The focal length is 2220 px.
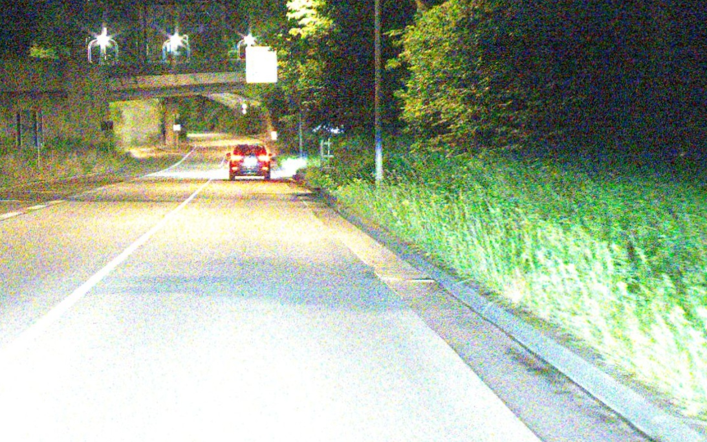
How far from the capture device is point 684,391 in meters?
11.8

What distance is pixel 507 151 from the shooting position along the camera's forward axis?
33.8 metres

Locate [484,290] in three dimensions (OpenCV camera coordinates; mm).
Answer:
(1253, 667, 21403)

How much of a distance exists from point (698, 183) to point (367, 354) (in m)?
7.83

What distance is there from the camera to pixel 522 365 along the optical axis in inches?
614

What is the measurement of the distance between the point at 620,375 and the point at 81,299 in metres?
9.27

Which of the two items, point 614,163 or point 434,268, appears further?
point 614,163

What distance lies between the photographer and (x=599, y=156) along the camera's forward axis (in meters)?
31.2

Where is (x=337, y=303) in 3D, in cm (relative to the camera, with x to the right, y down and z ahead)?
(-15, 81, 2183)

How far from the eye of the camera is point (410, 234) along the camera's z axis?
33.6 meters

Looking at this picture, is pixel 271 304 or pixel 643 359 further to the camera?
pixel 271 304

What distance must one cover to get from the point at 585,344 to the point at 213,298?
23.9 feet

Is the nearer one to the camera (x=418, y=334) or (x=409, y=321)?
(x=418, y=334)

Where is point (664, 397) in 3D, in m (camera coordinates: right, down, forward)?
(1.69, 0.96, 12.17)

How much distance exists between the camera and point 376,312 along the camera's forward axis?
20444 millimetres

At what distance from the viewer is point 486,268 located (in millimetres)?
22493

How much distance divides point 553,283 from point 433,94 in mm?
27824

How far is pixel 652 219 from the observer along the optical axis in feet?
74.2

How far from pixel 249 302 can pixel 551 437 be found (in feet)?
32.6

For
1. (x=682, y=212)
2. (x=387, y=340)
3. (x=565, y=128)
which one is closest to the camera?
(x=387, y=340)

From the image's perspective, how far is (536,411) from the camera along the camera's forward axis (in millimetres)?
12925

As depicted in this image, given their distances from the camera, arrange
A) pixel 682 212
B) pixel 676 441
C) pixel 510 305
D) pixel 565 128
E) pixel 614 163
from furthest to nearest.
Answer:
pixel 565 128, pixel 614 163, pixel 682 212, pixel 510 305, pixel 676 441

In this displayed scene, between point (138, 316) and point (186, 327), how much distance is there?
1398mm
